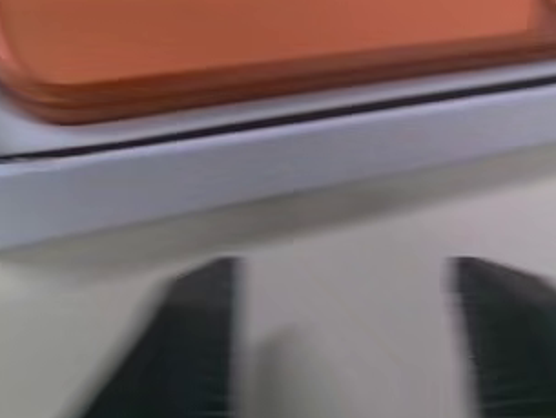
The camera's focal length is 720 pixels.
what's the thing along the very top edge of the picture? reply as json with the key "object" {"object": "orange-brown flat panel or tray-like item with rounded corners and a raised rim"}
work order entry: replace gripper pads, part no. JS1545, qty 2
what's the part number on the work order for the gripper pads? JS1545
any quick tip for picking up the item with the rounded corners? grip it by the rim and keep it level
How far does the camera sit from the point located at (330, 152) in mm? 133mm
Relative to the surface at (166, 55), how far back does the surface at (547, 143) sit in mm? 59mm
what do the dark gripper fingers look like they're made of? black plastic or rubber, probably
